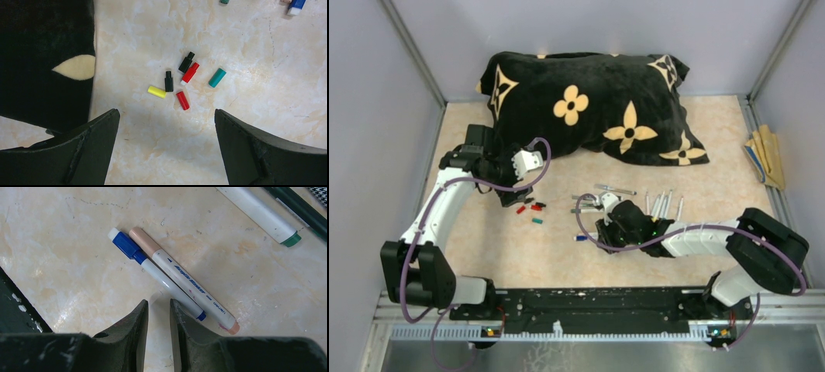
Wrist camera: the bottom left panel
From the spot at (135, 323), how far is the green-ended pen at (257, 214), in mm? approximately 114 millimeters
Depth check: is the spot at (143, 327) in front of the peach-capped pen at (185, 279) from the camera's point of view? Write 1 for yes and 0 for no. 1
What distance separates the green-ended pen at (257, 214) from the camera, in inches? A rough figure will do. approximately 5 inches
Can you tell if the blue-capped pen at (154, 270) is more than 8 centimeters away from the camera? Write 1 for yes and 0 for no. 1
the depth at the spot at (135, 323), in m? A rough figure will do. approximately 0.09 meters
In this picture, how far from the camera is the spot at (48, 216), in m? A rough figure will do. approximately 0.18 meters
